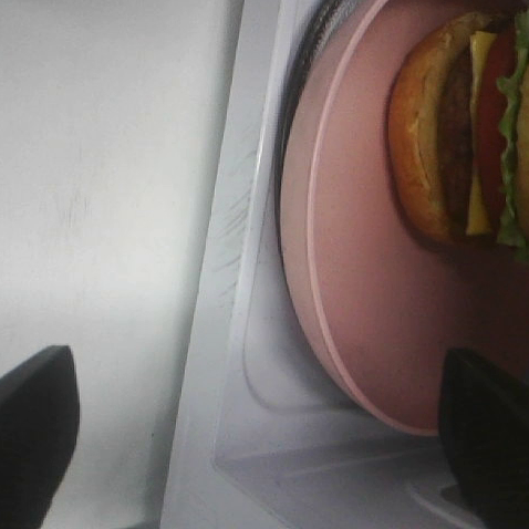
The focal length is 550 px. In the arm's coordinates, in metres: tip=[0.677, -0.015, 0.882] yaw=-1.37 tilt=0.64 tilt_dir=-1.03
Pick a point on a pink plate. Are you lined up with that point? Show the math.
Pink plate: at (384, 299)
Going straight down, the gripper lands at: (68, 275)
Gap right in the image ≈ 0.129 m
Gap up in the image ≈ -0.018 m
Image right, in the arm's axes = (cos(yaw), sin(yaw)) = (cos(-1.37), sin(-1.37)) = (0.199, -0.980)
Image up, in the arm's axes = (-sin(yaw), cos(yaw)) = (0.980, 0.199)
Move = gap right × image right + gap up × image up = 0.129 × (0.199, -0.980) + (-0.018) × (0.980, 0.199) = (0.008, -0.130) m
Goal = tip + move = (0.677, -0.015) + (0.008, -0.130) = (0.685, -0.145) m
Distance to move = √(0.008² + (-0.130)²) = 0.130 m
Lined up (within 0.02 m)? 0.130 ≥ 0.02, so no
